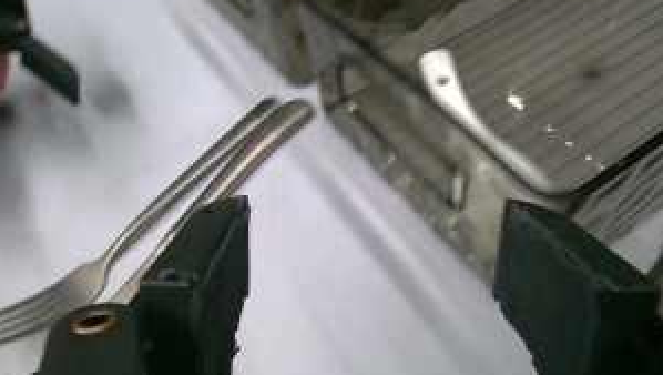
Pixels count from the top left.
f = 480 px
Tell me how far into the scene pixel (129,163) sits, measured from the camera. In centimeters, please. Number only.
27.8
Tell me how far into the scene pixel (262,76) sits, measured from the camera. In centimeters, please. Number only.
30.6
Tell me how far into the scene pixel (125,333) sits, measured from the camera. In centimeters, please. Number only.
6.2
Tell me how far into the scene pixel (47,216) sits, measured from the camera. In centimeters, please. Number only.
26.2
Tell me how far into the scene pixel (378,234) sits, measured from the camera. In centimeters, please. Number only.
22.2
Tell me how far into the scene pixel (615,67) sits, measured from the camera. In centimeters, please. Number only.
26.1
